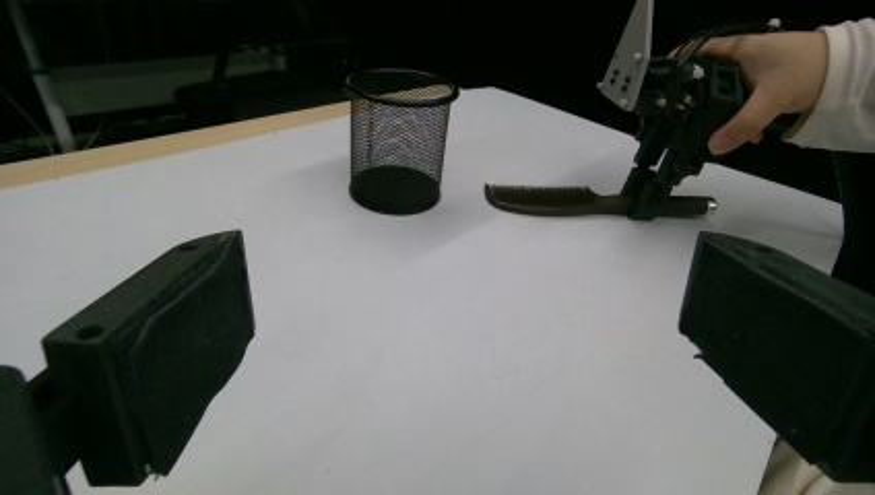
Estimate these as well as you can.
A person stands opposite the camera, facing it. Is 'reach right from the comb @ 541,196' the right advice for getting the cup @ 401,141? Return JSON.
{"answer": "yes"}
In an unmirrored copy of the camera image, which side of the cup @ 401,141 would the comb @ 541,196 appear on: right or left? Return JSON.
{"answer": "right"}
